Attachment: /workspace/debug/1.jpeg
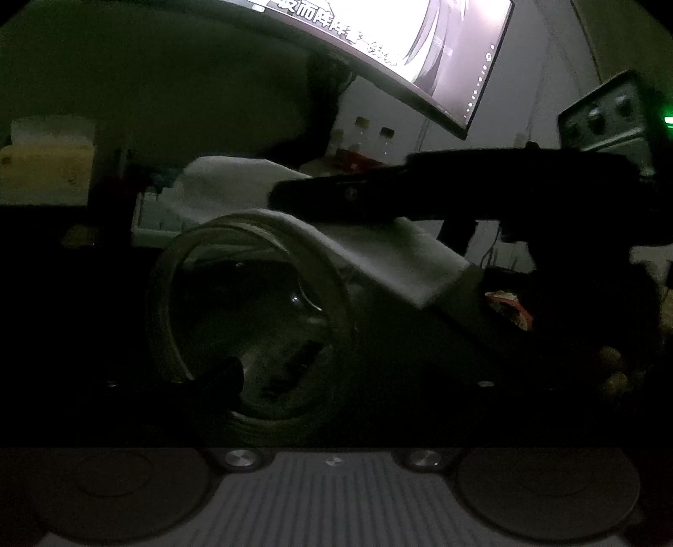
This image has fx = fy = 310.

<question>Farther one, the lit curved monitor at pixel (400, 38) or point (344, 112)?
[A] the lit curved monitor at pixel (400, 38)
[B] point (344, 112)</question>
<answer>[B]</answer>
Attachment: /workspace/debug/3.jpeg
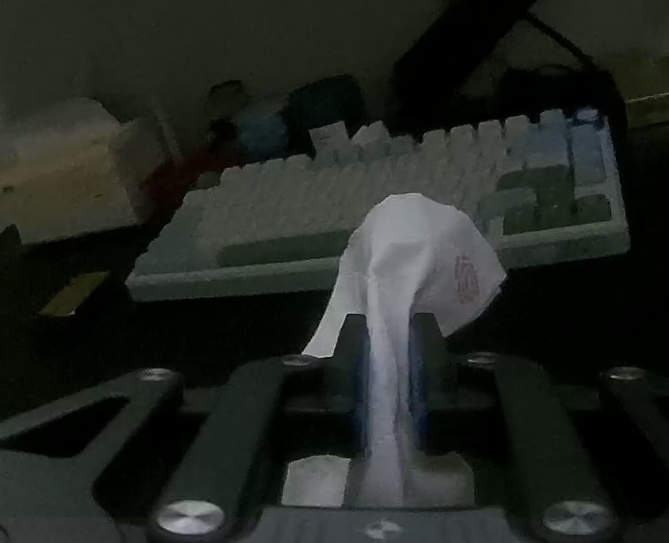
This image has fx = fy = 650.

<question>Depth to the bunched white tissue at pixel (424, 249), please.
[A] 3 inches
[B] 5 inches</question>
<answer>[B]</answer>
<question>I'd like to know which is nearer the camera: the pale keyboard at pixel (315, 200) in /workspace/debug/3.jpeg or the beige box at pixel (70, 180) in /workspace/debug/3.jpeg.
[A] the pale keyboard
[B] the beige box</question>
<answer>[A]</answer>
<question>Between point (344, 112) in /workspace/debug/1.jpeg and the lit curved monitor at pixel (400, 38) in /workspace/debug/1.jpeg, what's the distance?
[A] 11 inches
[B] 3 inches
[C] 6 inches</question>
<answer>[A]</answer>
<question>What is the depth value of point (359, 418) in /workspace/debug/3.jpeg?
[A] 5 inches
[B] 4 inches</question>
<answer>[B]</answer>
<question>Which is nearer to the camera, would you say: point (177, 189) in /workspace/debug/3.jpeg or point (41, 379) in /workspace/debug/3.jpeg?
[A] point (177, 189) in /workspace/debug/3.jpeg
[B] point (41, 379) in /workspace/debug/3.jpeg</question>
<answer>[B]</answer>
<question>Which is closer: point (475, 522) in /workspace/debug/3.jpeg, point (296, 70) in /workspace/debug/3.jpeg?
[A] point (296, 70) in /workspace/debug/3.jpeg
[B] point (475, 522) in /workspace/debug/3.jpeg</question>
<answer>[B]</answer>
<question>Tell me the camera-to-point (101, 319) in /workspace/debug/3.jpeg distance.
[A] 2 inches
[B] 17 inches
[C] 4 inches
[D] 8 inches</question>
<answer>[B]</answer>
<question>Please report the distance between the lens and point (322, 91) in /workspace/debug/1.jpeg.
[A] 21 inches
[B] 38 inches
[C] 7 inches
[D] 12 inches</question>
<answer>[A]</answer>
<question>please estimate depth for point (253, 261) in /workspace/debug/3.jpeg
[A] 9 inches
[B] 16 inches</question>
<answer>[B]</answer>
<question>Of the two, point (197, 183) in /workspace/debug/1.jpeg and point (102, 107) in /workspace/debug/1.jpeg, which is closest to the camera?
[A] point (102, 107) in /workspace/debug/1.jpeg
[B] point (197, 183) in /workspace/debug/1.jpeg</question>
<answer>[B]</answer>
